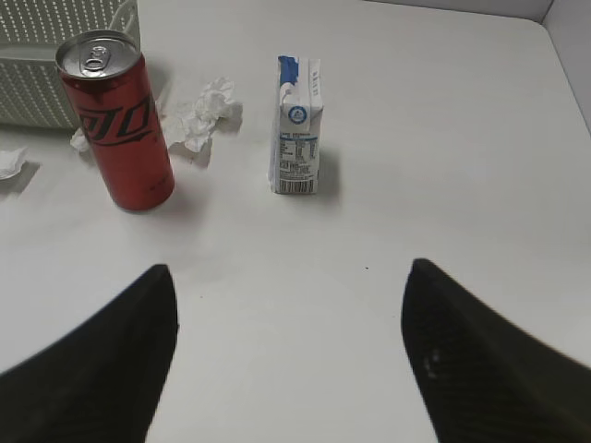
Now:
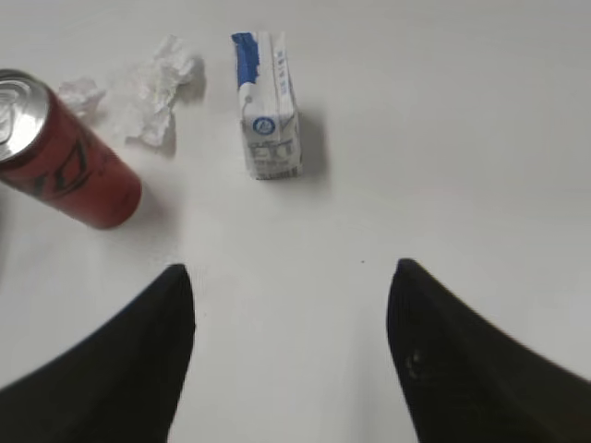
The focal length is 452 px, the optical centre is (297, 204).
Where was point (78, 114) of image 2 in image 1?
hidden
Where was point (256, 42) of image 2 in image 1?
[297, 63]
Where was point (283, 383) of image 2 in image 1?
[280, 364]
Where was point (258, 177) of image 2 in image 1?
[277, 189]
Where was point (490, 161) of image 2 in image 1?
[482, 205]
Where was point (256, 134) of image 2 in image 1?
[289, 122]
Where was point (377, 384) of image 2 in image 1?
[373, 377]
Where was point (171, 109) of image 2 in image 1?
[210, 134]
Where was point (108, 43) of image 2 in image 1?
[167, 88]
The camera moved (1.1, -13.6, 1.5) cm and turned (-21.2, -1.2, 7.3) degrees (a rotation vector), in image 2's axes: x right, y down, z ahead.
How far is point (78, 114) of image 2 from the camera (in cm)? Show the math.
Same point in image 1: hidden, so can't triangulate
Estimated depth ≈ 37.1 cm
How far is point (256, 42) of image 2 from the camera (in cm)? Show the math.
Same point in image 1: (297, 63)
Lens distortion: small
Corrected for the turn = (297, 63) rotated by (21.2, 1.2, -7.3) degrees = (273, -154)
Shift in y = -154 - 42 = -196 px
Pixels from centre = -154 - 204 = -358 px
Depth = (focal length * move down - pixels from centre * move ahead) / shift = (452 * (-13.6) - (-358) * 1.5) / (-196) = (-6147.2 - (-537)) / (-196) = -5610.2 / (-196) = 28.6 cm
